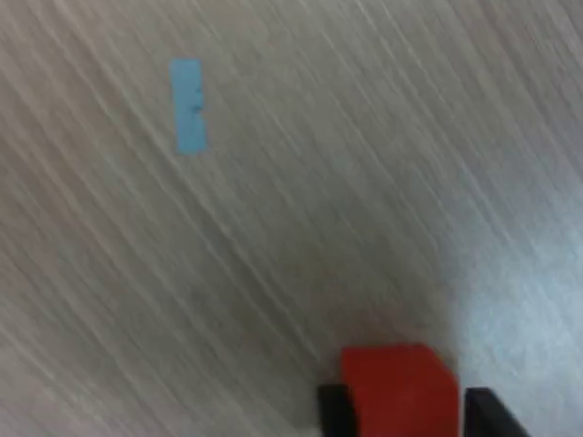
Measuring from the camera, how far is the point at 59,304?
0.515ft

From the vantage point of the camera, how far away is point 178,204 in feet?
0.506

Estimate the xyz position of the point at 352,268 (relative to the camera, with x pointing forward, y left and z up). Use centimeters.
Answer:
(16.1, -1.7, -1.4)

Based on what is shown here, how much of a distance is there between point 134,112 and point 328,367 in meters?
0.087

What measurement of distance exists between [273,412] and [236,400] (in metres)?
0.011

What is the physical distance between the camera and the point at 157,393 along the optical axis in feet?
0.536

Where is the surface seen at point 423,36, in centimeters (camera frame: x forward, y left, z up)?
(15.1, -3.4, 4.7)

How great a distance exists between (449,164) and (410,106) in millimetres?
19

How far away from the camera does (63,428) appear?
163 millimetres

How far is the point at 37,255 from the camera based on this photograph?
0.506 feet

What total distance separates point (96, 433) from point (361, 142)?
0.108 meters

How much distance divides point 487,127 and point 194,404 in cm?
11.0

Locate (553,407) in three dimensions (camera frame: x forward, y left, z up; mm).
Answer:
(172, -76, -55)

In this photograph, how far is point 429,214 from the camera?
0.159 m

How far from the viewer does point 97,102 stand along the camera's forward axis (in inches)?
5.84

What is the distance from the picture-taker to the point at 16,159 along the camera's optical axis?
0.491 feet

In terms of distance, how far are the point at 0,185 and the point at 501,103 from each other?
0.131 m

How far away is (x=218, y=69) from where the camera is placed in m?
0.149
